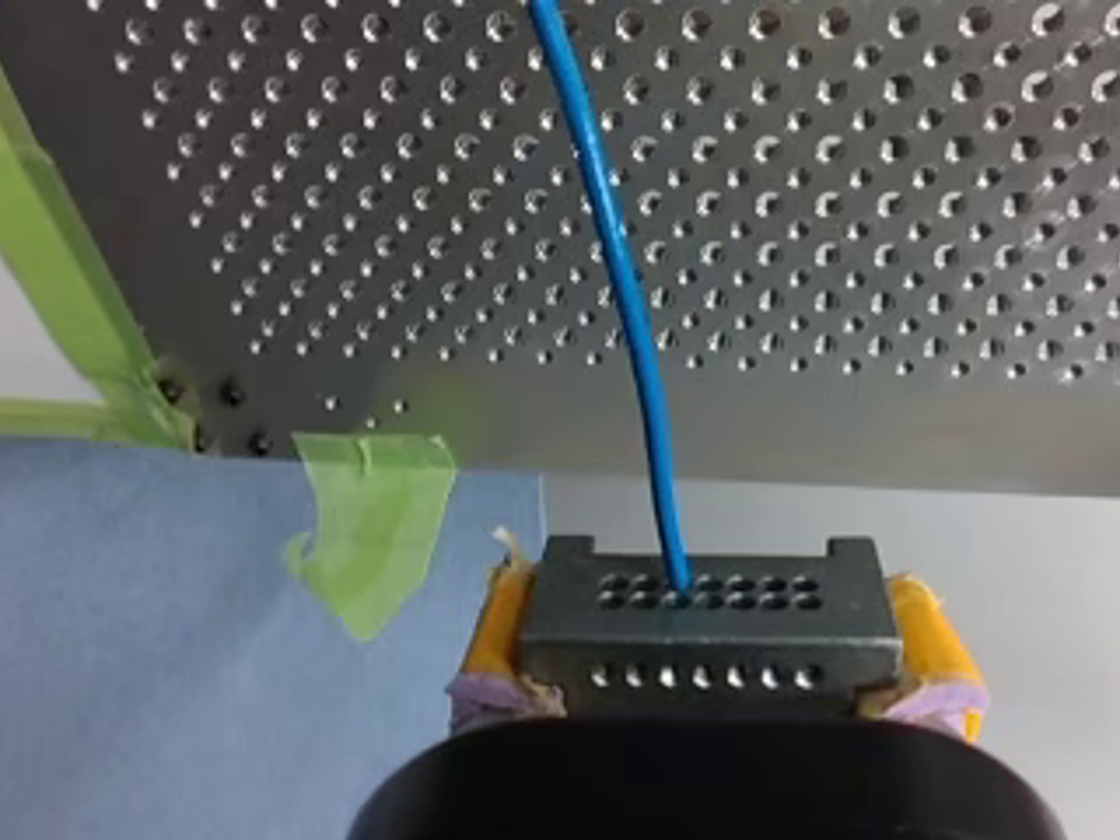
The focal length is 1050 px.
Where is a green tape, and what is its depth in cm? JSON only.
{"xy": [379, 477], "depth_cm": 48.1}
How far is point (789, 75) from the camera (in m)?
0.321
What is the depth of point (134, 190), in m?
0.383
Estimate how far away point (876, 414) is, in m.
0.414
